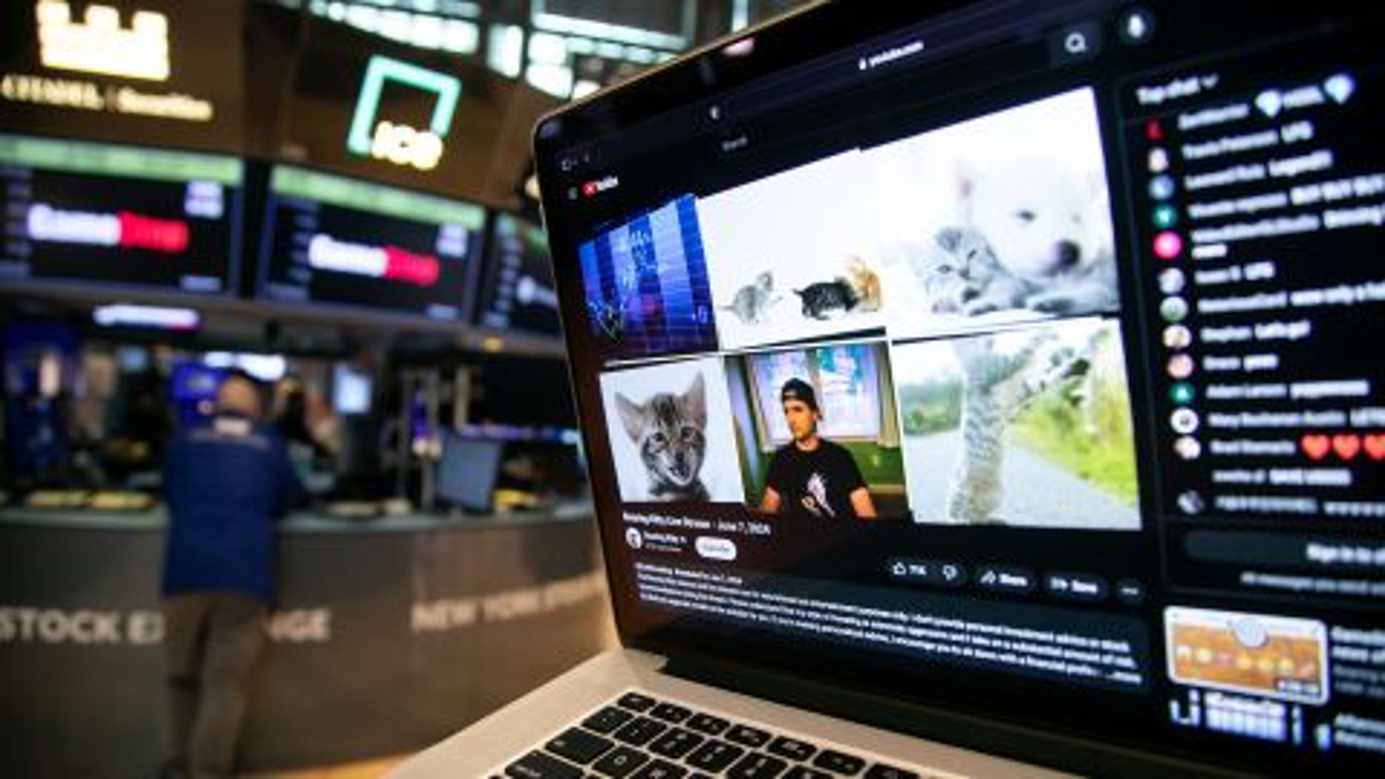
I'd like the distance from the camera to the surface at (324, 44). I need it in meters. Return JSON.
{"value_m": 3.516}
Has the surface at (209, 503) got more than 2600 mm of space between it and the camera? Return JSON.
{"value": true}
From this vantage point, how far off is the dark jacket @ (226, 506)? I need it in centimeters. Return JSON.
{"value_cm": 382.6}
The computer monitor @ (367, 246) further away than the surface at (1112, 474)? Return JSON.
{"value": true}
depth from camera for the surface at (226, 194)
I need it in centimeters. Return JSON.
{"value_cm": 388.7}
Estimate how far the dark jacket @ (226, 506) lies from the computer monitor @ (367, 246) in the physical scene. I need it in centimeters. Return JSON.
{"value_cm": 122.1}
